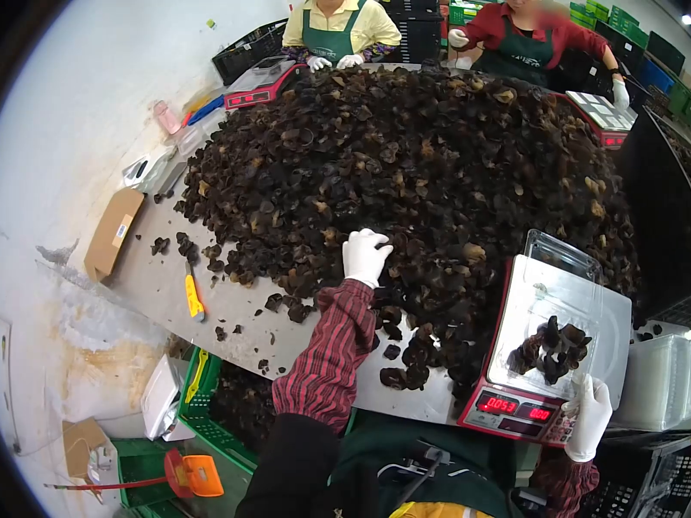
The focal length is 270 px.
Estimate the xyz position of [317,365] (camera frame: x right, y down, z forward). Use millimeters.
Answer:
(-41, 148, 349)

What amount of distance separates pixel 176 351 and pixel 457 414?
1.796m

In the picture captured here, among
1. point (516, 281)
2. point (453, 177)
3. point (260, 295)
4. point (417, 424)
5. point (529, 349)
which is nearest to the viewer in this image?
point (529, 349)

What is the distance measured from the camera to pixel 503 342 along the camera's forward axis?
33.5 centimetres

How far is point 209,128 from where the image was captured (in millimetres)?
989

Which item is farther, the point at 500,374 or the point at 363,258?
the point at 363,258

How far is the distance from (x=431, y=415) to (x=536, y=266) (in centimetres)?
32.4

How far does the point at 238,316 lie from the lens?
567 millimetres

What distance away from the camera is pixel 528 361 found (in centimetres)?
29.7

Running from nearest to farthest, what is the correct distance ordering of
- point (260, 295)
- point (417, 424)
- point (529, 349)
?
point (529, 349), point (417, 424), point (260, 295)

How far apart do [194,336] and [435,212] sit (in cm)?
64.3

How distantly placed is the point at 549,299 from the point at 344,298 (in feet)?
1.115

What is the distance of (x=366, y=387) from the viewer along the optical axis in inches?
17.87

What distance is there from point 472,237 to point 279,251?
0.414 meters

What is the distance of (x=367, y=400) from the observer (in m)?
0.442

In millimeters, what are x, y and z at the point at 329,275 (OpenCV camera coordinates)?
(-33, 33, 535)

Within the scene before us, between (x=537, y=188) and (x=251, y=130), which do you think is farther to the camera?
(x=251, y=130)

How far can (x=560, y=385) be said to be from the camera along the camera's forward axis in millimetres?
270

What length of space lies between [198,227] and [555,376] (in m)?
0.935

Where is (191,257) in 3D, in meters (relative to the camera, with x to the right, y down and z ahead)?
(-0.450, -0.011, 0.680)

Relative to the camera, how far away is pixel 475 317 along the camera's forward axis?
1.451 feet

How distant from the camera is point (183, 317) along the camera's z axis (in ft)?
1.998
